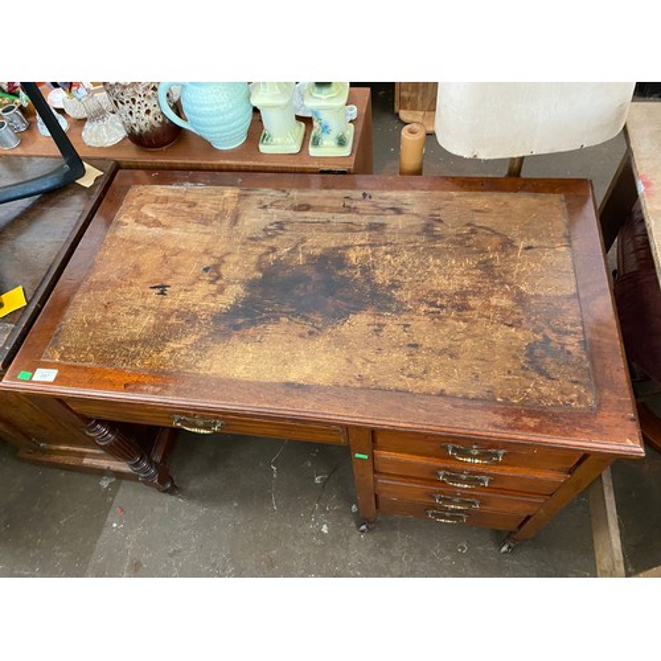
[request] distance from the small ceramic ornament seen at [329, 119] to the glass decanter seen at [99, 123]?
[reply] approximately 54cm
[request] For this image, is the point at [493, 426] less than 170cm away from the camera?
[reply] yes
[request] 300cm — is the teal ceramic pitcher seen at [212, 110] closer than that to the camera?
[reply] yes
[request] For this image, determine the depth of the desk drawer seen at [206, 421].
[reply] approximately 134cm
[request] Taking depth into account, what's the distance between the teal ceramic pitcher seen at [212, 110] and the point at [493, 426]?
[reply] approximately 86cm
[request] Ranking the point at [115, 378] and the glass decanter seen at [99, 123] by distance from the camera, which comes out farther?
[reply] the glass decanter seen at [99, 123]
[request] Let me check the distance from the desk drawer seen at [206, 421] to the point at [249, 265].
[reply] approximately 31cm
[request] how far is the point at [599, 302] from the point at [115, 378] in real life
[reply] approximately 86cm
